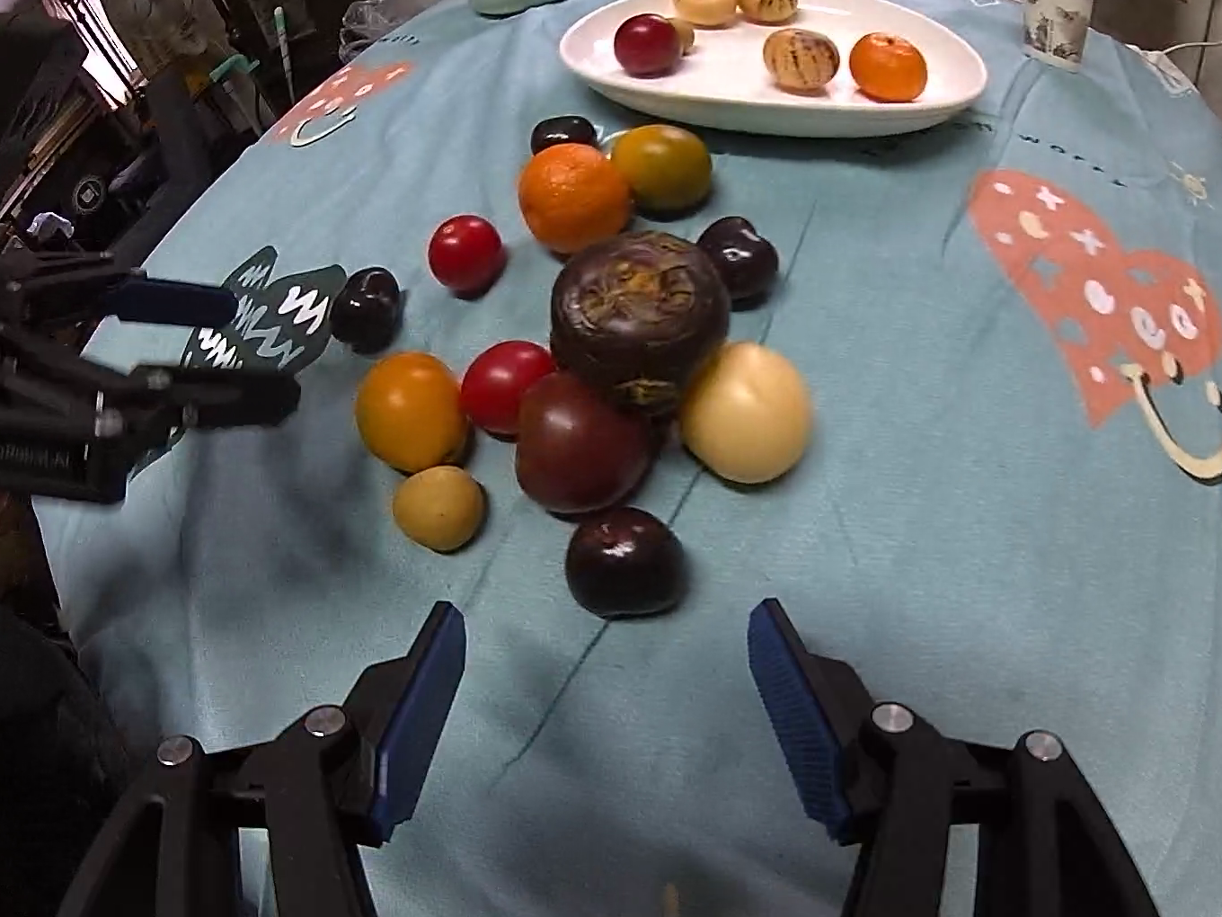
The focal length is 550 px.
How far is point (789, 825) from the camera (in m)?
0.12
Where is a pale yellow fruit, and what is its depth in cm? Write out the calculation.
Position in the image: (439, 505)
Edge pixels: (409, 476), (471, 538)
Apparent span = √((471 − 409)² + (538 − 476)²) = 88 px
Actual span ≈ 2.6 cm
Distance = focal length × actual span ÷ apparent span = 550 × 2.6 ÷ 88 = 16.2 cm
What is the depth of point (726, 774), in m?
0.13
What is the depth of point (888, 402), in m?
0.16
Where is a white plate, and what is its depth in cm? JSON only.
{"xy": [689, 95], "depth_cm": 19.4}
